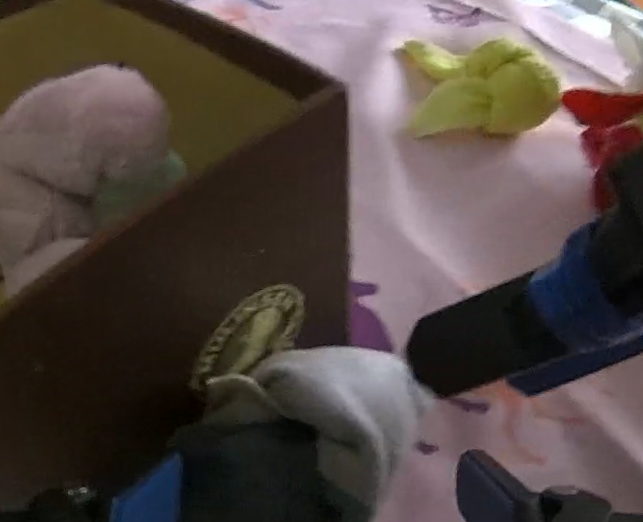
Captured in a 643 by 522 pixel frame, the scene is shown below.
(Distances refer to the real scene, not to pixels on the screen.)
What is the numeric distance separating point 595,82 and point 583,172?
0.124 meters

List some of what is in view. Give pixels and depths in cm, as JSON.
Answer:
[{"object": "pink plush", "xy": [56, 172], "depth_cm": 17.6}, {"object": "brown box", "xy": [154, 293], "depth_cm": 13.4}, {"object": "yellow-green knotted cloth", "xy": [486, 86], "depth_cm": 31.9}]

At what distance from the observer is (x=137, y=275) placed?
0.127 metres

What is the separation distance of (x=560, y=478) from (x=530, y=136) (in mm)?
211

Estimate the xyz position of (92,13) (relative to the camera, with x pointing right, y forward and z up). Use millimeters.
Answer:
(-114, 269, 126)

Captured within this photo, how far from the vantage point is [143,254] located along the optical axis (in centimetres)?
12.5

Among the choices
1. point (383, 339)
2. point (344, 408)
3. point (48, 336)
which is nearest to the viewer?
point (48, 336)

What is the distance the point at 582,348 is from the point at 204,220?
85mm

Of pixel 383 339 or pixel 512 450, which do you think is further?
pixel 383 339

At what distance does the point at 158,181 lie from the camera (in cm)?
18.8

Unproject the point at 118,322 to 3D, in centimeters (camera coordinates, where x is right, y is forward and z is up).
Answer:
(-4.5, 12.9, -1.3)

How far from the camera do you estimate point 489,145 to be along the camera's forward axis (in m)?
0.326

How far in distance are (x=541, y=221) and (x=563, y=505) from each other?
210 millimetres

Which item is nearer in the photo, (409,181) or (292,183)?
(292,183)

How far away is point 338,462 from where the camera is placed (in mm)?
145

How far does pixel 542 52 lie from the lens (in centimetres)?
41.6

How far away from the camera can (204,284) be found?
0.146m

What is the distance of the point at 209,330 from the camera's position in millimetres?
157
